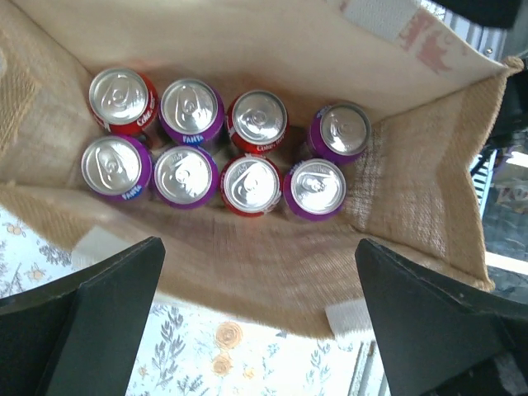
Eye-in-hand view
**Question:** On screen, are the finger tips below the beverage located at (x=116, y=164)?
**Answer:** yes

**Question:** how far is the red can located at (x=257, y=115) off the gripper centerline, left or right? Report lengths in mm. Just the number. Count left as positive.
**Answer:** 4

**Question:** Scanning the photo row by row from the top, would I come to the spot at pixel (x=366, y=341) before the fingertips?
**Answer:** no

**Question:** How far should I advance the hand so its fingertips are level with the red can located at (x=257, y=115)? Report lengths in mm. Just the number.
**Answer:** 185

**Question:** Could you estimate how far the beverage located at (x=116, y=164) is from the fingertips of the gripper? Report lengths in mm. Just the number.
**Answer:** 210

